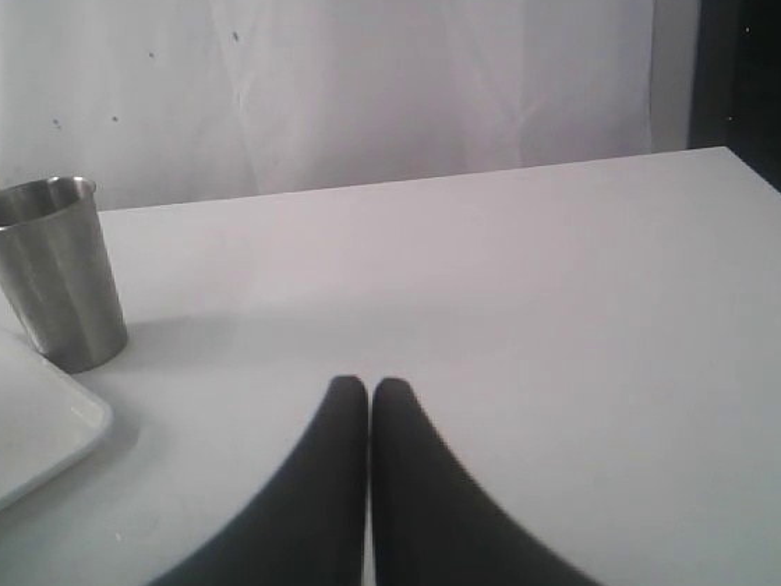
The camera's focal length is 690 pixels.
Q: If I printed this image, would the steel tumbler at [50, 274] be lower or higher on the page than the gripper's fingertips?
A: higher
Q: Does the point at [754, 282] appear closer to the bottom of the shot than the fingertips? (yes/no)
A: no
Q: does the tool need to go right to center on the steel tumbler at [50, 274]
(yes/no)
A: no
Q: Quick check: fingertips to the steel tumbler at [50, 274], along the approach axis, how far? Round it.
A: ~13 in
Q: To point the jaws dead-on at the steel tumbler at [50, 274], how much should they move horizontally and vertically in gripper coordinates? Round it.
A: left: 8 in, then down: 4 in
